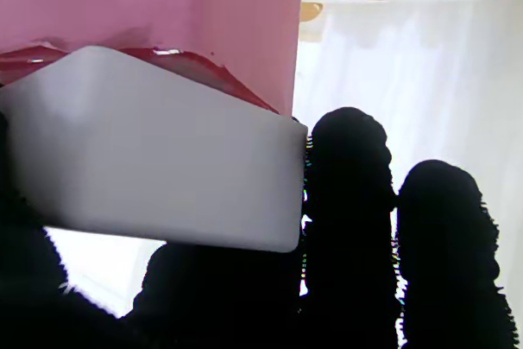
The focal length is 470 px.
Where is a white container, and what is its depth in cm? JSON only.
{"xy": [153, 161], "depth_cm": 7.9}
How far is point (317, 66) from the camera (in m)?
0.479
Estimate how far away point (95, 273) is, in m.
0.599
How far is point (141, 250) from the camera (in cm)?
56.4
